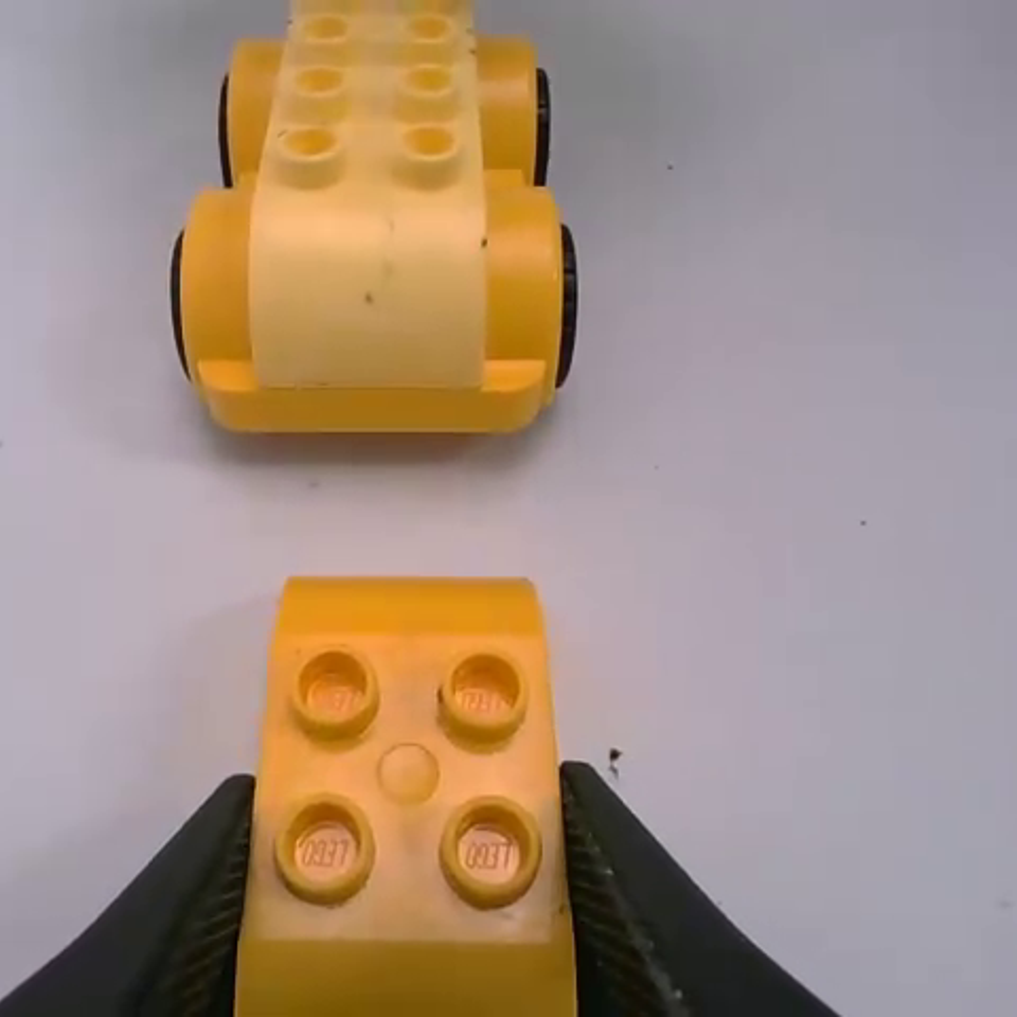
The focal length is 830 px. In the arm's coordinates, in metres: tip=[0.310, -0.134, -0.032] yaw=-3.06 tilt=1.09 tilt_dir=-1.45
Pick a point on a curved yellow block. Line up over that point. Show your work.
Curved yellow block: pixel (407, 774)
Going straight down, the gripper lands at: (408, 816)
Gap right in the picture ~ 0.001 m
Gap up in the picture ~ 0.000 m
Picture right, in the arm's axes = (cos(yaw), sin(yaw)) = (cos(-3.06), sin(-3.06)) = (-0.997, -0.082)
Picture up, in the arm's axes = (-sin(yaw), cos(yaw)) = (0.082, -0.997)
Move = gap right * picture right + gap up * picture up = 0.001 * (-0.997, -0.082) + 0.000 * (0.082, -0.997) = (-0.001, 0.000) m
Goal = tip + move = (0.310, -0.134) + (-0.001, 0.000) = (0.309, -0.134) m
Length of the move = sqrt((-0.001)**2 + 0.000**2) = 0.001 m
Lined up to begin with (within 0.02 m)? 0.001 < 0.02, so yes
